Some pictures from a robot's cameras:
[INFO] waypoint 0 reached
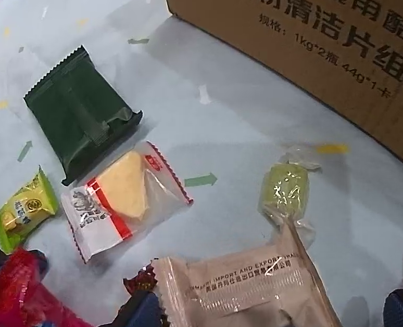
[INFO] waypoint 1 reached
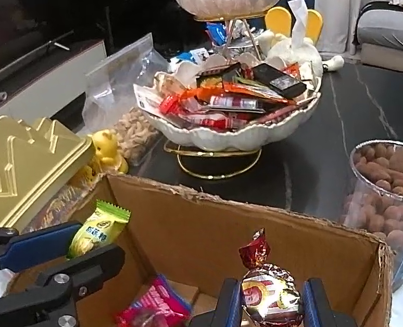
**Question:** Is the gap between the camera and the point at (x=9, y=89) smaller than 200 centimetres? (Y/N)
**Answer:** Y.

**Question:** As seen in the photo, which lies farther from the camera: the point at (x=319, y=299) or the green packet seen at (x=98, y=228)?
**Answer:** The green packet seen at (x=98, y=228).

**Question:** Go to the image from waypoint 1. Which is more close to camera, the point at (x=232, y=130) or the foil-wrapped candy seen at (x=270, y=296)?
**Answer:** The foil-wrapped candy seen at (x=270, y=296).

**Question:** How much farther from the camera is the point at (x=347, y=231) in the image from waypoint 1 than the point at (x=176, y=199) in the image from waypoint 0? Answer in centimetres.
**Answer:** 4 centimetres.

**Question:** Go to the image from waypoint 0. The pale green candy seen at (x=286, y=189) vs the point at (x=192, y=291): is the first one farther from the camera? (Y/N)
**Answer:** Y.

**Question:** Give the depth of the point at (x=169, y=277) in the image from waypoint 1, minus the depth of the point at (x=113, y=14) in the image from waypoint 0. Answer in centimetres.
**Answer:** 11 centimetres.

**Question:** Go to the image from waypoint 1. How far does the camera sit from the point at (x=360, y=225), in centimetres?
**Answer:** 26 centimetres.

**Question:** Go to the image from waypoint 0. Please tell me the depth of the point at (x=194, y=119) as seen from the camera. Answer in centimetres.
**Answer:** 17 centimetres.

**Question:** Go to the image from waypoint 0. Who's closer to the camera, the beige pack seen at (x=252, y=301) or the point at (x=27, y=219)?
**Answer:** The beige pack seen at (x=252, y=301).

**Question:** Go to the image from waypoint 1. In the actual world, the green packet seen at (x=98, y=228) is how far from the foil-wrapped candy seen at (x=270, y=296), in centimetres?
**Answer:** 11 centimetres.

